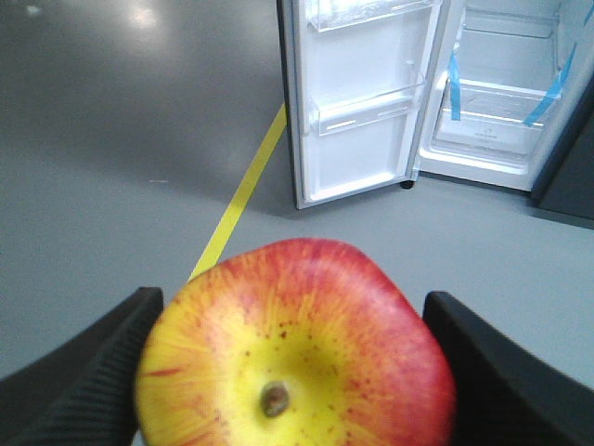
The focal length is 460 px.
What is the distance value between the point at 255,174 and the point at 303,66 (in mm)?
648

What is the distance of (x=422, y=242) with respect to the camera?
1374mm

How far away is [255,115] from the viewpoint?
178.8cm

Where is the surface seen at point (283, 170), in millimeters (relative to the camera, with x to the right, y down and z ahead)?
(-41, -132, 1596)

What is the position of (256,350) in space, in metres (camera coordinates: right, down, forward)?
(-0.008, 0.030, 0.097)

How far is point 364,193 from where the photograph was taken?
1.50 metres

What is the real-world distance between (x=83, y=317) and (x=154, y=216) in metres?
0.37

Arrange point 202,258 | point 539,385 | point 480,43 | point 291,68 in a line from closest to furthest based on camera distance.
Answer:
1. point 539,385
2. point 291,68
3. point 202,258
4. point 480,43

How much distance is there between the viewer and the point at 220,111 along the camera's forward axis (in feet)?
5.96

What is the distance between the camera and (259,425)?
92mm

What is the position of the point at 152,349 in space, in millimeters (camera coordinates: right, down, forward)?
(-29, 29, 95)

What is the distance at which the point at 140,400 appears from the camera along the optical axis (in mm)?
92

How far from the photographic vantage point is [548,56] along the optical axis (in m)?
1.40

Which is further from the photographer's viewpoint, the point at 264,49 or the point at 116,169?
the point at 264,49

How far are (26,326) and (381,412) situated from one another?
144.8cm

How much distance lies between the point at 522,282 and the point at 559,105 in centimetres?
48.3

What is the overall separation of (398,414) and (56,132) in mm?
1986

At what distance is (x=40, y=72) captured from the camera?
206.3 centimetres

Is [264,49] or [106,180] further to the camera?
[264,49]

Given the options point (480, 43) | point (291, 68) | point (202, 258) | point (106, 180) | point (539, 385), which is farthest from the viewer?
point (106, 180)

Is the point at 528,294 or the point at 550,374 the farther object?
the point at 528,294

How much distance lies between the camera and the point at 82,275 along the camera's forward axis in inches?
54.29

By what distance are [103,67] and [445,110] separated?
4.959 feet
